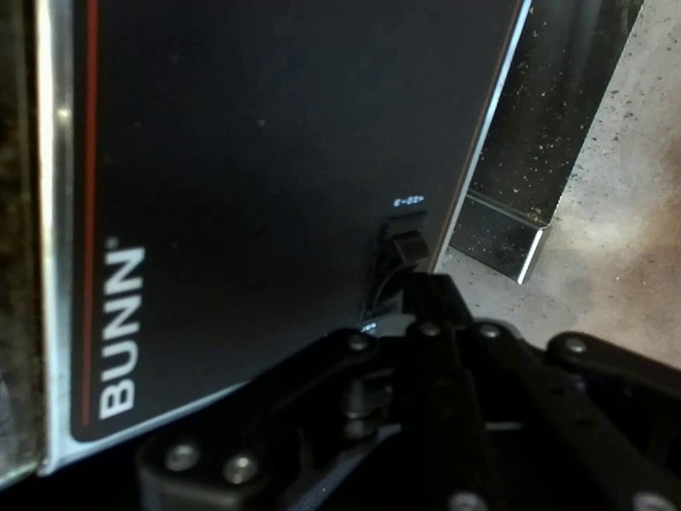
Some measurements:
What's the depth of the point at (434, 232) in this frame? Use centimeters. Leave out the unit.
20.2

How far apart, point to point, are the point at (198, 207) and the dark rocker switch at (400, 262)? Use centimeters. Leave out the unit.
8.2

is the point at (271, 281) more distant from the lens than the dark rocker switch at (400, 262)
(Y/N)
N

